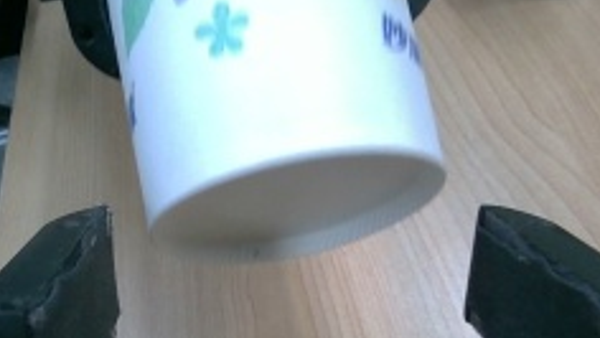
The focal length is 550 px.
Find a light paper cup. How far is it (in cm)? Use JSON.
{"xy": [280, 110], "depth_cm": 7.9}
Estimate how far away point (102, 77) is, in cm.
31.4
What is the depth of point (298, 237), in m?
0.11
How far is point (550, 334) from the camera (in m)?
0.07
